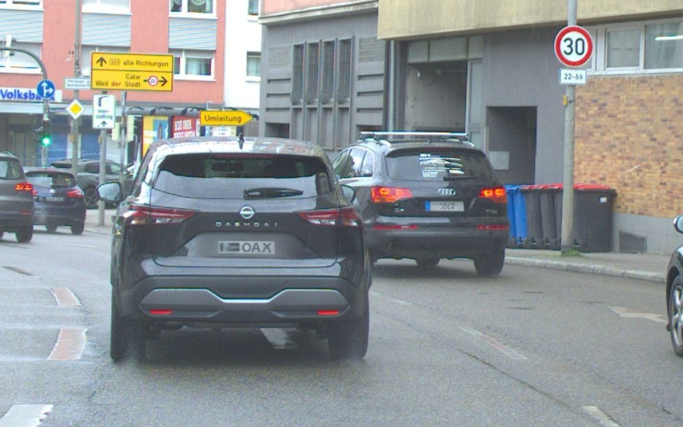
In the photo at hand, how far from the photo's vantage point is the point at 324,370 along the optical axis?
50.0 ft

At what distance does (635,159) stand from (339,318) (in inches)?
829

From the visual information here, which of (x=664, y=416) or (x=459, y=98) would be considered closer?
(x=664, y=416)

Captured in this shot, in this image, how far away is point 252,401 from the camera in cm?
1327

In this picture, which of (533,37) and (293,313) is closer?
(293,313)

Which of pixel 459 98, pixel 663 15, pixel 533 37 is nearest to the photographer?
pixel 663 15

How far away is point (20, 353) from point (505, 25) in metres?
24.3

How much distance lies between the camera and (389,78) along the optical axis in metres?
47.2

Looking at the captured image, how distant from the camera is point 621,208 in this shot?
35.0 m

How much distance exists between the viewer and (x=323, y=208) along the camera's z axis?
14.8m

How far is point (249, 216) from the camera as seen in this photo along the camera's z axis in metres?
14.8

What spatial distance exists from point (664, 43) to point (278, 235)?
20.2 m

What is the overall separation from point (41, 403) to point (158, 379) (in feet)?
4.64

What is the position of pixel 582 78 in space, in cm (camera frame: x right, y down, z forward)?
(345, -193, 3169)

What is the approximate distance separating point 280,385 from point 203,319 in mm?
715

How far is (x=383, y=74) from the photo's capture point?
4785 centimetres

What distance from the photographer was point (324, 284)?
48.3ft

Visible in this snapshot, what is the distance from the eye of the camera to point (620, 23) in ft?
117

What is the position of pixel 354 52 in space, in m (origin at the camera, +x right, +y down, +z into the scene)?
(0.30, -3.57, 49.62)

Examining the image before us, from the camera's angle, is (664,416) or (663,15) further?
(663,15)

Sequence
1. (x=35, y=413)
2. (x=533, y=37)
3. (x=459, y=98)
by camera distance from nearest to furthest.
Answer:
(x=35, y=413) → (x=533, y=37) → (x=459, y=98)

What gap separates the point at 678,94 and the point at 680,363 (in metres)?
18.2

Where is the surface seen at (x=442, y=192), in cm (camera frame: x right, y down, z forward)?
(120, -26, 2655)
